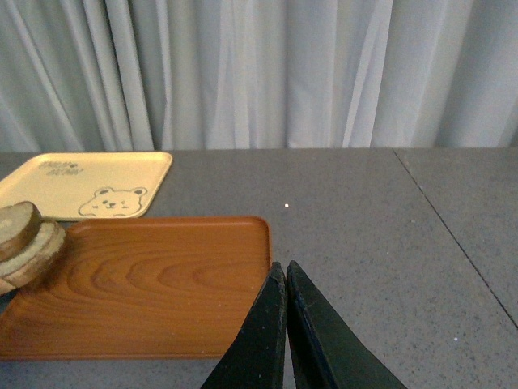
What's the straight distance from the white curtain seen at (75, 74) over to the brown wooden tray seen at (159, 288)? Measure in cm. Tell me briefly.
Estimated: 50.5 centimetres.
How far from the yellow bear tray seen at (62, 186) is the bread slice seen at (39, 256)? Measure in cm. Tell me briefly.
That's roughly 28.4 centimetres.
